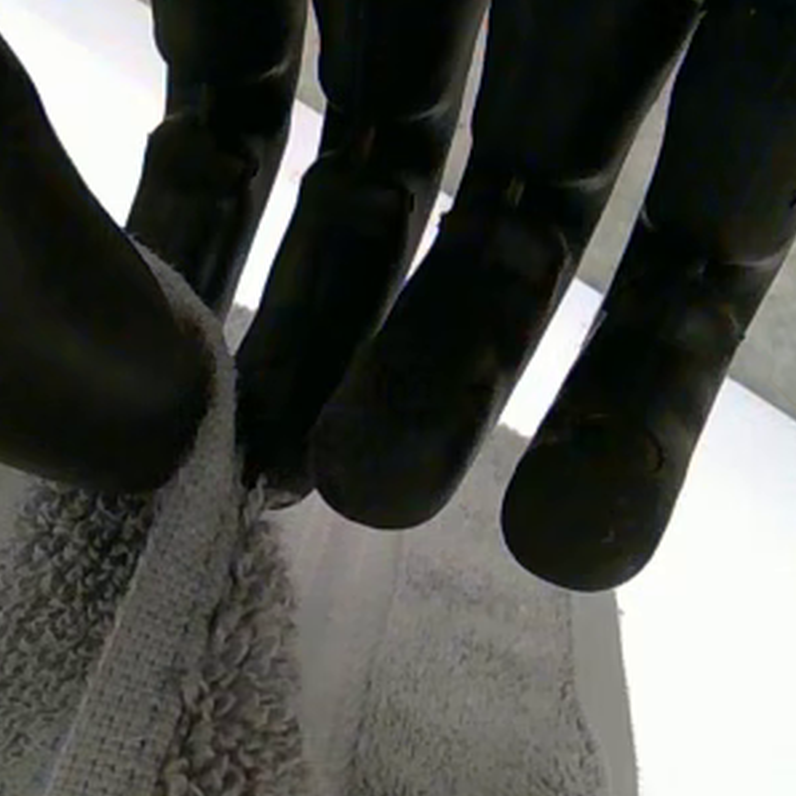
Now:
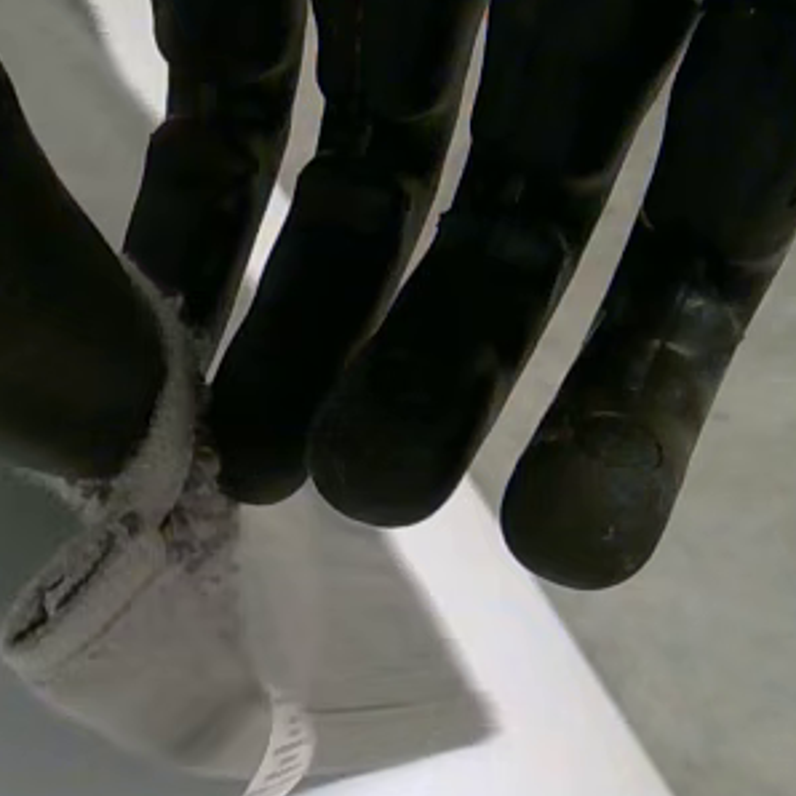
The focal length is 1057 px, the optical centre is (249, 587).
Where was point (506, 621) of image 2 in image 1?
out of view
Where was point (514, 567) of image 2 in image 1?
out of view
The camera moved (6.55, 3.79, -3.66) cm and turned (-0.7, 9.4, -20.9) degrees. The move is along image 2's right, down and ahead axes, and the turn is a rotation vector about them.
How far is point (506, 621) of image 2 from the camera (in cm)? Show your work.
Match in image 1: out of view, so can't triangulate
Depth ≈ 57.5 cm
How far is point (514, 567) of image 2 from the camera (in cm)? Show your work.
Match in image 1: out of view, so can't triangulate
Depth ≈ 63.1 cm
